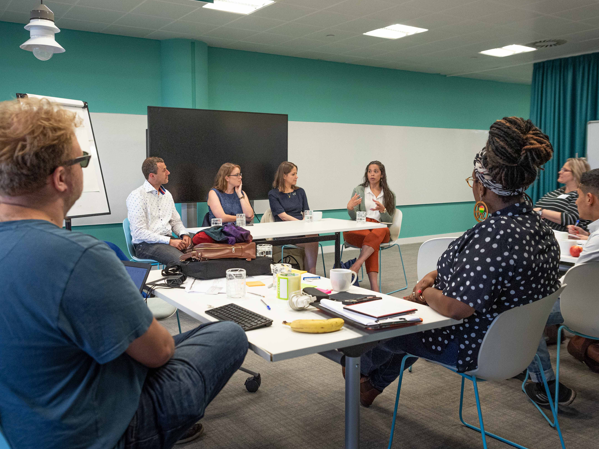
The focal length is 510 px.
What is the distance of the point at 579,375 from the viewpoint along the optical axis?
10.3 feet

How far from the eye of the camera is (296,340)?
1570 mm

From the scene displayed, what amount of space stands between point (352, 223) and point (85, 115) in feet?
8.65

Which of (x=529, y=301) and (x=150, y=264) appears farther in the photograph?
(x=150, y=264)

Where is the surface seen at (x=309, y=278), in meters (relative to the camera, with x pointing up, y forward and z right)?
(-0.26, 2.40, 0.05)

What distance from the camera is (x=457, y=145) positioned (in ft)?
30.4

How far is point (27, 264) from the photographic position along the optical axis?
3.40ft

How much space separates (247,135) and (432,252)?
12.2ft

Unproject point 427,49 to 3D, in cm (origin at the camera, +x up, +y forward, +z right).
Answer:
(242, 702, 176)

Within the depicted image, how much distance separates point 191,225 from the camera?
615cm

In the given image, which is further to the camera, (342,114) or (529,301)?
(342,114)

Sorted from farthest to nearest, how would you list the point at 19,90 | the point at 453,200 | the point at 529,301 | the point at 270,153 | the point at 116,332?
the point at 453,200 > the point at 270,153 > the point at 19,90 > the point at 529,301 > the point at 116,332

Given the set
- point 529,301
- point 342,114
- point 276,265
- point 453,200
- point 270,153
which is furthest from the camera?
point 453,200

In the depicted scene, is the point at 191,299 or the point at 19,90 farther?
the point at 19,90

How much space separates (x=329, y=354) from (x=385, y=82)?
7.12 metres

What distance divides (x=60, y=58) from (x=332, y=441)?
5175 mm

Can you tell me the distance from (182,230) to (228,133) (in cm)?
199

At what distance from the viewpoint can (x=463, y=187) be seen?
9.43 m

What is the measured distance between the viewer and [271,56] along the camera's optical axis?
714 cm

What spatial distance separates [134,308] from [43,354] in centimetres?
21

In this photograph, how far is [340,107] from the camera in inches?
308

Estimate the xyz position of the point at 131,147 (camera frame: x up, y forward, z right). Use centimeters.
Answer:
(93, 604, -204)

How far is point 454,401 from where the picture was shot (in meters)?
2.81
